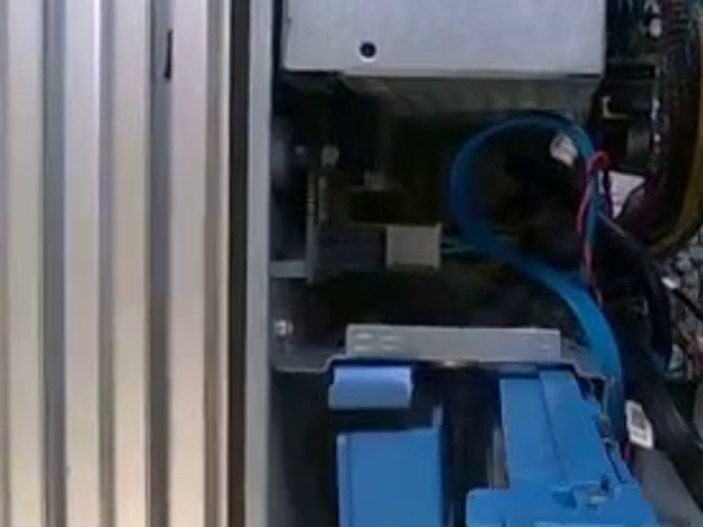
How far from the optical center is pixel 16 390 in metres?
0.391

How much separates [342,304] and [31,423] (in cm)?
19.9

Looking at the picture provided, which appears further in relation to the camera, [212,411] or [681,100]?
[212,411]

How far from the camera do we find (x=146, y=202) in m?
0.380

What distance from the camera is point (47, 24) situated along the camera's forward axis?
0.383m

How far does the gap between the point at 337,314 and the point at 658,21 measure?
114 millimetres

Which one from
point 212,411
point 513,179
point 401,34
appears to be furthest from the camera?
point 212,411

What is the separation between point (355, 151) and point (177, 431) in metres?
0.179

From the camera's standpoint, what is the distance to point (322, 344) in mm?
221

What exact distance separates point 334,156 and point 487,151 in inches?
2.35

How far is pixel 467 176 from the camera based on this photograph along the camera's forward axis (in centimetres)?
26.9

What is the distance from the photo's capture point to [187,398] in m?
0.381

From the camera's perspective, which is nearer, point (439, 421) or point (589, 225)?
point (439, 421)

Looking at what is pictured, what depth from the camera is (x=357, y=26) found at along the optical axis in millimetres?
196

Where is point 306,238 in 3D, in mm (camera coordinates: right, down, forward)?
(-9, -6, 222)

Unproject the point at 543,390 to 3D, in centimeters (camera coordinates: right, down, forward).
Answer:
(3.7, 2.4, 19.0)

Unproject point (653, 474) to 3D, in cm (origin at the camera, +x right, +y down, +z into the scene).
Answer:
(10.6, 7.5, 34.4)

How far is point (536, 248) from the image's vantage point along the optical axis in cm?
27.4

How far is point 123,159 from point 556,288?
0.629ft

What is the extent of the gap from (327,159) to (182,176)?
162mm

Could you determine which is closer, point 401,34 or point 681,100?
point 401,34

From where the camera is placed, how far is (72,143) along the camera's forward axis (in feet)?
1.258

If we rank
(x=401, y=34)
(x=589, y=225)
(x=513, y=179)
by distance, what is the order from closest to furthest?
(x=401, y=34) < (x=589, y=225) < (x=513, y=179)
